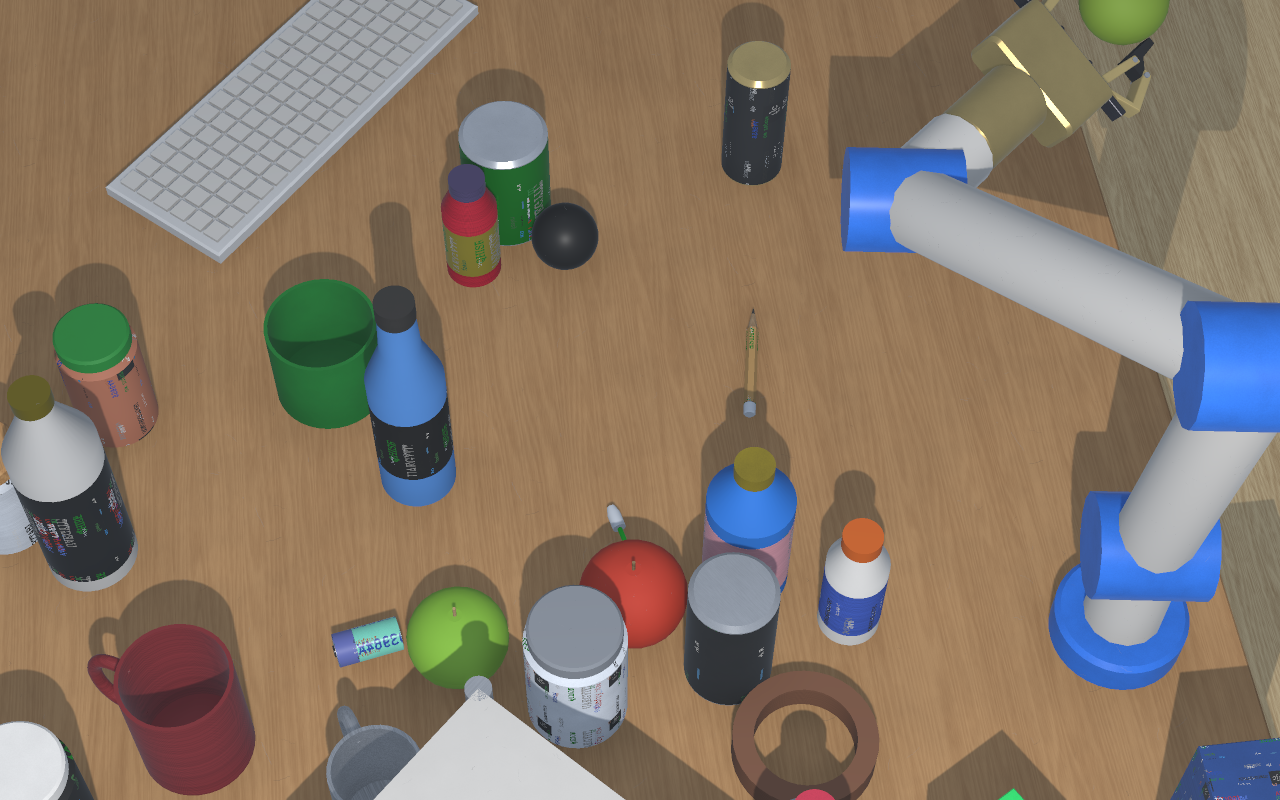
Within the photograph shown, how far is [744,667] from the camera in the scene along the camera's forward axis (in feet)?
5.124

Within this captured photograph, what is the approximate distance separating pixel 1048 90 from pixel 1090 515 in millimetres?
325

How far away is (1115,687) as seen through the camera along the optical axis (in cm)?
161.9

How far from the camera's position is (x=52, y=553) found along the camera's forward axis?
5.325 feet

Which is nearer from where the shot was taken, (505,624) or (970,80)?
(505,624)

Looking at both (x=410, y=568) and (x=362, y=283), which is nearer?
(x=410, y=568)

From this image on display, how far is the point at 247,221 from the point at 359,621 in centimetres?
39.7

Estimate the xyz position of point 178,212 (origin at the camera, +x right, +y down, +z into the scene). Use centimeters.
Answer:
(-39.5, -16.0, 185.1)

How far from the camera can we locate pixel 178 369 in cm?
178.1

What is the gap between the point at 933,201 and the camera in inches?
59.38

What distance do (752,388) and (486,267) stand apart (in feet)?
0.812

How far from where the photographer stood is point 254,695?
1.617m

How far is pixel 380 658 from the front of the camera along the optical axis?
1635 millimetres

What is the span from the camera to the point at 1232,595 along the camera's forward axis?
93.06 inches

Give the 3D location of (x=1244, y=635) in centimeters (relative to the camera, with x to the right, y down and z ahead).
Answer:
(65.3, 25.4, 233.7)

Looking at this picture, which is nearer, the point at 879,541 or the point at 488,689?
the point at 488,689

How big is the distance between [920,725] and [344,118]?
74.6cm
